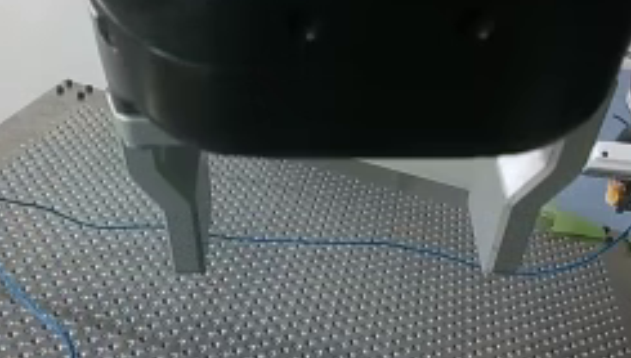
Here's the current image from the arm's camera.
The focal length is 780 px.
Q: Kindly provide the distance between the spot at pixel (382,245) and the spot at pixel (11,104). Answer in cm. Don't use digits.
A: one hundred ten centimetres
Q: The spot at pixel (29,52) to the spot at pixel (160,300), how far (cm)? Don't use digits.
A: one hundred seven centimetres
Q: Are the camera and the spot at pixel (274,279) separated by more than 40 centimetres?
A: yes
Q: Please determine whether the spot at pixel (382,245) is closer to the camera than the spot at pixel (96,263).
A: no
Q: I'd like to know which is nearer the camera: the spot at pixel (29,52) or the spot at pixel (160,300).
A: the spot at pixel (160,300)
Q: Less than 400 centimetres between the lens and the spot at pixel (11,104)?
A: yes
